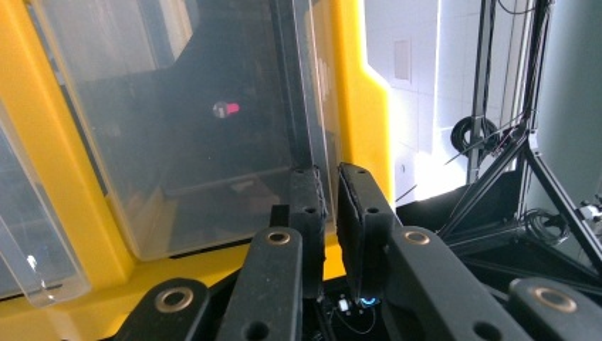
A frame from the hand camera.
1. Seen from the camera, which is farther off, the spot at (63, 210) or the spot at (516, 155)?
the spot at (516, 155)
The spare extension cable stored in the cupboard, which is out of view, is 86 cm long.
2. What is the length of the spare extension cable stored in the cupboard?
86 cm.
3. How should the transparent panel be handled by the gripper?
Grip its edge gently and pull slowly.
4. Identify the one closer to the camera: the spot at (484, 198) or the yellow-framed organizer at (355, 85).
the yellow-framed organizer at (355, 85)
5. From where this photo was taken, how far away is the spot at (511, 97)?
about 130.8cm
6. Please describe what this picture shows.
A black two-jawed gripper is positioned at the edge of a transparent panel in a yellow frame, with black metal framework and cables against a pale background on the right.
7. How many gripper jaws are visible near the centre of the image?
Two jaws.
